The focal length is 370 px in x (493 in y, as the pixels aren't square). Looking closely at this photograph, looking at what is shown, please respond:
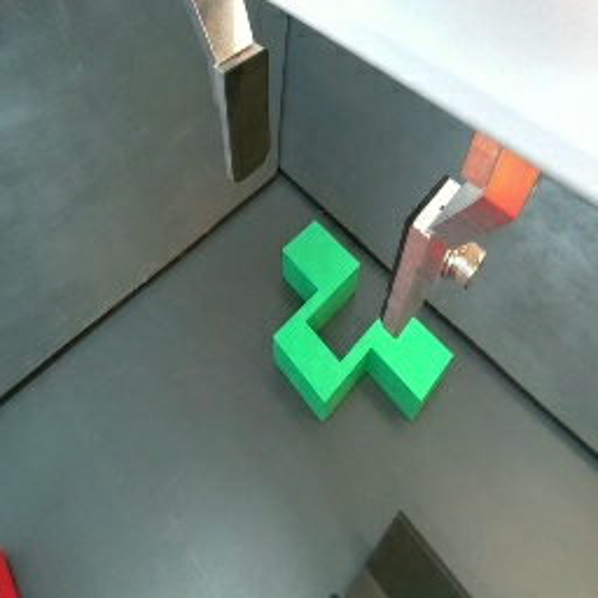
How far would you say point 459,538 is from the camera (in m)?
0.263

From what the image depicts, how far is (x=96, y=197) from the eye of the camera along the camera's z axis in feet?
1.100

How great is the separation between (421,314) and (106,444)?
29.2 cm

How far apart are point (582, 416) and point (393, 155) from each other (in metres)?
0.234

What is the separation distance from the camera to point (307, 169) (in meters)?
0.421

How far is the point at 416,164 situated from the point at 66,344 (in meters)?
0.356

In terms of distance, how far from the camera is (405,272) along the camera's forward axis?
0.121 meters

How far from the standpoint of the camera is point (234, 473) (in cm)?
28.4

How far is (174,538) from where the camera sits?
0.862 ft

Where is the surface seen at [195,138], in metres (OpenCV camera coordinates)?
(-0.101, -0.127, 0.381)

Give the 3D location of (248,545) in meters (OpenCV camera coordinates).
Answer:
(-0.031, 0.131, 0.261)

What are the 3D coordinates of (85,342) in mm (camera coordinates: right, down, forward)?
(-192, 28, 337)

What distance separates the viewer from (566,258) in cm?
29.3

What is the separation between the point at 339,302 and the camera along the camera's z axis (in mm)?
349

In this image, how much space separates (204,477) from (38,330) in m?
0.178

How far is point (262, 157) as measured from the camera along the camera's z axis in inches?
6.95

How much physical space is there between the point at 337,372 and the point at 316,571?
0.107 metres

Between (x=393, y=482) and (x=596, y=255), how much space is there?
0.680ft

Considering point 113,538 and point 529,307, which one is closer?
point 113,538

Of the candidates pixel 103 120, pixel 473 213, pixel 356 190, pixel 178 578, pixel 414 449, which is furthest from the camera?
pixel 356 190

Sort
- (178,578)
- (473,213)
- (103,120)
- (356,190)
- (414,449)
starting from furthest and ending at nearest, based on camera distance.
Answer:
1. (356,190)
2. (103,120)
3. (414,449)
4. (178,578)
5. (473,213)

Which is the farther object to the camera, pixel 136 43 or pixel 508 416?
pixel 136 43

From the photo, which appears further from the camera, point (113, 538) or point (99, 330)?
point (99, 330)
